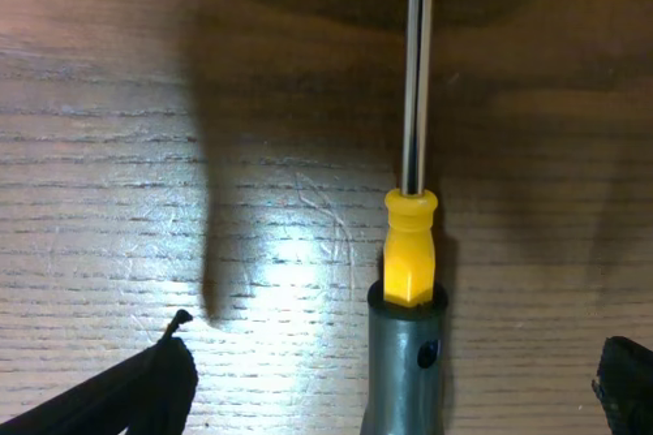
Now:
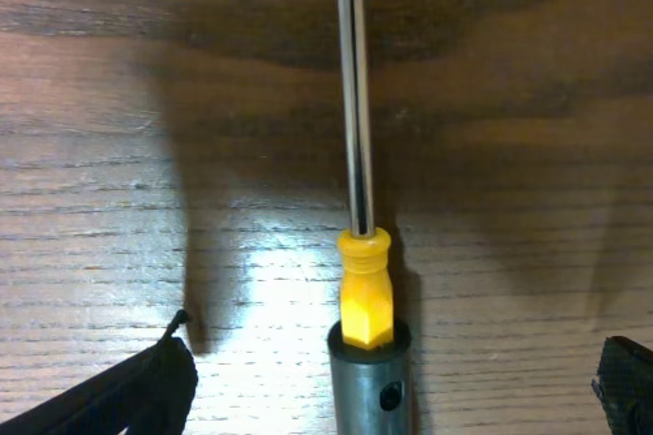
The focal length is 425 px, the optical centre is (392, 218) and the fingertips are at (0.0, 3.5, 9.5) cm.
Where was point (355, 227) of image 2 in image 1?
[404, 186]
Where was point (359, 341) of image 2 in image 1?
[400, 299]
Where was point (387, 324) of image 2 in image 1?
[428, 284]
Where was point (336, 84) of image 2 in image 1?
[397, 43]
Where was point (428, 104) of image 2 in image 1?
[480, 71]
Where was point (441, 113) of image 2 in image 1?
[492, 80]
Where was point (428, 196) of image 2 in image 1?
[472, 161]
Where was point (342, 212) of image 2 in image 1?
[387, 174]
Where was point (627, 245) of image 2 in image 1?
out of view
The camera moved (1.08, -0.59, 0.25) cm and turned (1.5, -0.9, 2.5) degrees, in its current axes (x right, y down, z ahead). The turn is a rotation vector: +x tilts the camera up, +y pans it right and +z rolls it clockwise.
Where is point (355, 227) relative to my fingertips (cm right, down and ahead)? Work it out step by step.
Match in image 1: (404, 186)
Lens distortion: small
Corrected for the turn = (404, 186) rotated by (-1.5, 0.9, -2.5) degrees = (409, 197)
Shift in x = 409 - 355 = 54 px
Pixels from centre = 409 - 392 = 17 px
Depth = (focal length × move right - pixels from centre × move ahead) / shift = (425 × 1.08 - 17 × 0.25) / 54 = (459 - 4.25) / 54 = 454.75 / 54 = 8.4 cm
Right of the camera = (x - centre x) × depth / focal length = (355 - 392) × 8.4 / 425 = -0.7 cm
Down from the camera = (y - centre y) × depth / focal length = (227 - 218) × 8.4 / 425 = 0.2 cm
From the fingertips = (right, down, depth) - fingertips = (-0.7, 0.2, 8.4) - (0.0, 3.5, 9.5) = (-0.7, -3.3, -1.1) cm
Between the fingers? no
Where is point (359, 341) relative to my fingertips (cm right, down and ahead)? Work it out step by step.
Match in image 1: (400, 299)
Lens distortion: small
Corrected for the turn = (400, 299) rotated by (-1.5, 0.9, -2.5) degrees = (411, 310)
Shift in x = 411 - 359 = 52 px
Pixels from centre = 411 - 392 = 19 px
Depth = (focal length × move right - pixels from centre × move ahead) / shift = (425 × 1.08 - 19 × 0.25) / 52 = (459 - 4.75) / 52 = 454.25 / 52 = 8.7 cm
Right of the camera = (x - centre x) × depth / focal length = (359 - 392) × 8.7 / 425 = -0.7 cm
Down from the camera = (y - centre y) × depth / focal length = (341 - 218) × 8.7 / 425 = 2.5 cm
From the fingertips = (right, down, depth) - fingertips = (-0.7, 2.5, 8.7) - (0.0, 3.5, 9.5) = (-0.7, -1.0, -0.8) cm
Between the fingers? maybe
